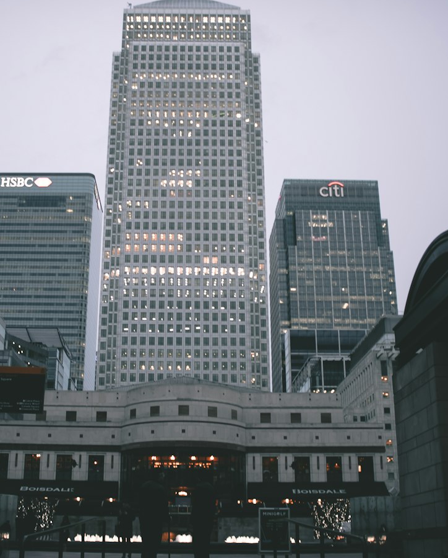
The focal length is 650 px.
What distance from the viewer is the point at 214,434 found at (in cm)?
6915

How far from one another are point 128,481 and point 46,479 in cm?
891

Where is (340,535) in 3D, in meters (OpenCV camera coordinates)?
(2.10, 4.65, 11.72)

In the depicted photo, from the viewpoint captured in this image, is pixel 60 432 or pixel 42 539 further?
pixel 60 432

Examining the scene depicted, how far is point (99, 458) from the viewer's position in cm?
7084

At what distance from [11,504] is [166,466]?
168ft

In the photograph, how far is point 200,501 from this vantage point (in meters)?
15.1

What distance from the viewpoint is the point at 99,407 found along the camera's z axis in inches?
2982

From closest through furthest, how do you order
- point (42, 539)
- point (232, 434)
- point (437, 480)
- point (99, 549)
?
point (437, 480), point (99, 549), point (42, 539), point (232, 434)

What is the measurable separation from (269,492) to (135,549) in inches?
1454

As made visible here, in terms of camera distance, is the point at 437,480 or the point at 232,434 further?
the point at 232,434

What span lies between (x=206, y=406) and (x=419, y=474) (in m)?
56.6

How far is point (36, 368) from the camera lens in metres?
24.4

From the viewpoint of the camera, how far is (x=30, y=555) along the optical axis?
91.2ft

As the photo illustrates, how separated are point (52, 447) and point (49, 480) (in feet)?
11.4

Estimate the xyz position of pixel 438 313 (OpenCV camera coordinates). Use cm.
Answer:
(454, 74, 1409)

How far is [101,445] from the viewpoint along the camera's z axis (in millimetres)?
71230

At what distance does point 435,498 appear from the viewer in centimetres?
1362

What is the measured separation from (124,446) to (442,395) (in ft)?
199

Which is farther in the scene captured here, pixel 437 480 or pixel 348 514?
pixel 348 514

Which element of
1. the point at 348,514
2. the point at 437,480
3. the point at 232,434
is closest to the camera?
the point at 437,480

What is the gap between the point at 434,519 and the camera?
13599mm

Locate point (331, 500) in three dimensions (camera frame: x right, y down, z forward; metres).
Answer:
(11.38, 23.49, 68.81)
